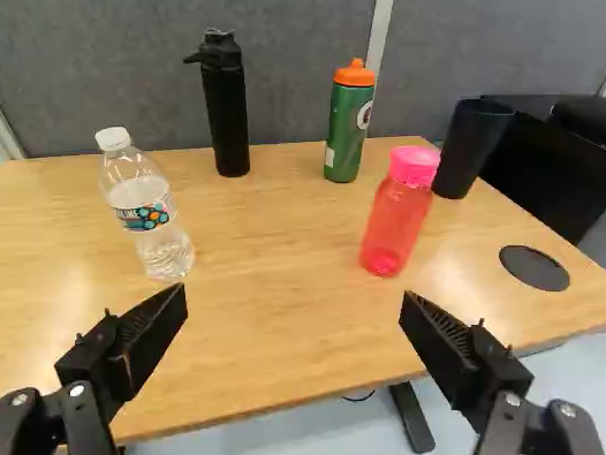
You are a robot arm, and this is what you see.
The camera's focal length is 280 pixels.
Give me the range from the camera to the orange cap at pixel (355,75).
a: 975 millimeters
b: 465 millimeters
b
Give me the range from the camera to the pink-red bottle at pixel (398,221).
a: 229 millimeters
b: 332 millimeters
b
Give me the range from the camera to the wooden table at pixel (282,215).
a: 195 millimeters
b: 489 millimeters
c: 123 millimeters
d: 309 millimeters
b
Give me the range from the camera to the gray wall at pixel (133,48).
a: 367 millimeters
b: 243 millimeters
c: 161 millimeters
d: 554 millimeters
d
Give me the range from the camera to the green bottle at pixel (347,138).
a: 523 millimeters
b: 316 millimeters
a
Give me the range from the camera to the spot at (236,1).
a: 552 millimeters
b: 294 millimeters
a
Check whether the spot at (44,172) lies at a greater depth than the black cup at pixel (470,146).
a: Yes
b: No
a
